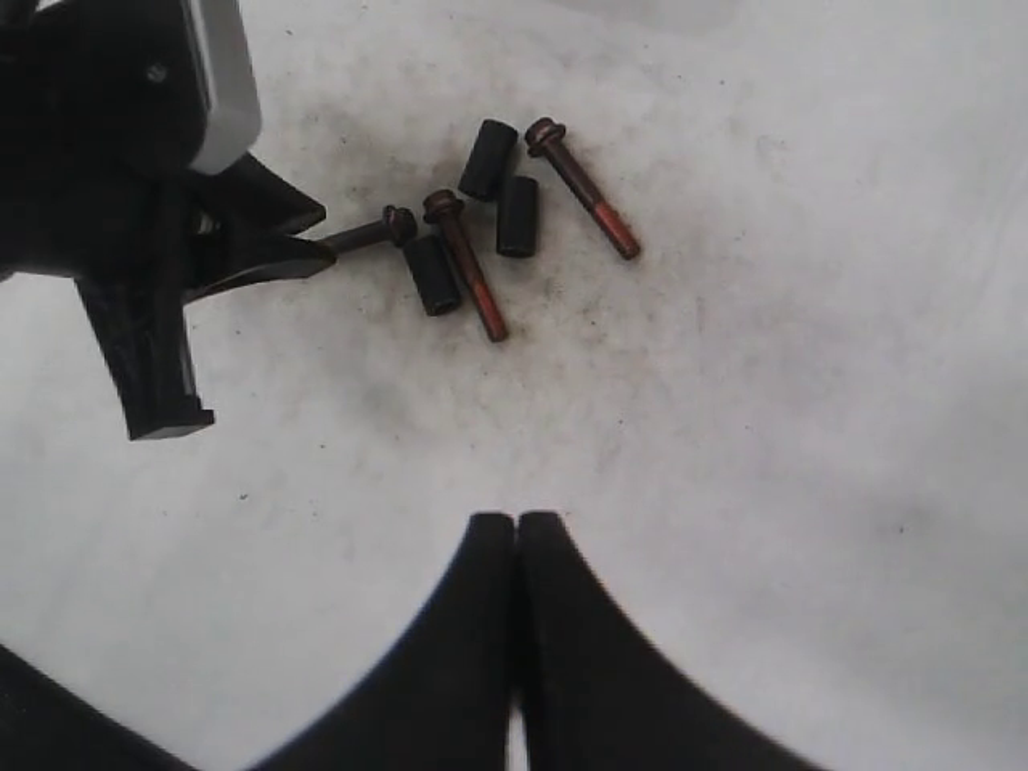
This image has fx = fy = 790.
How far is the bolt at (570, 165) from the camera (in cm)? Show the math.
Actual span ≈ 6.7 cm
Opposite edges: (533, 124), (635, 237)
Apparent span = √((635 - 533)² + (237 - 124)²) = 152 px
Distance = focal length · actual span / apparent span = 790 · 6.7 / 152 = 34.8 cm
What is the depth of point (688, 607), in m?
0.325
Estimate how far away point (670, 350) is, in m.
0.339
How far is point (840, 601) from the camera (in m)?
0.311
